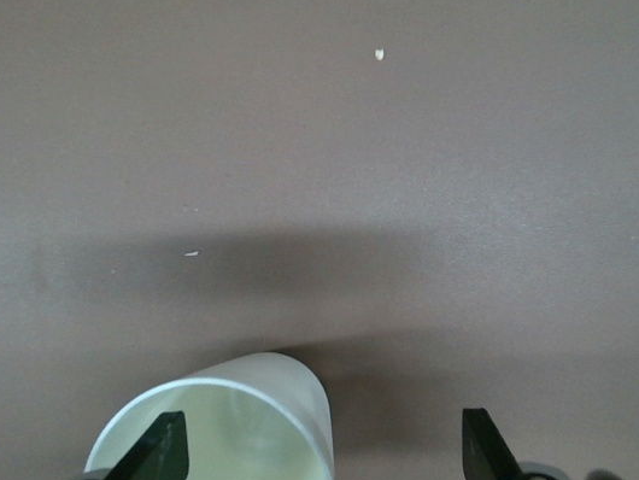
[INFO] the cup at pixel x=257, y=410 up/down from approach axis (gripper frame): down 0.022 m
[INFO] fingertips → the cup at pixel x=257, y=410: 0.064 m
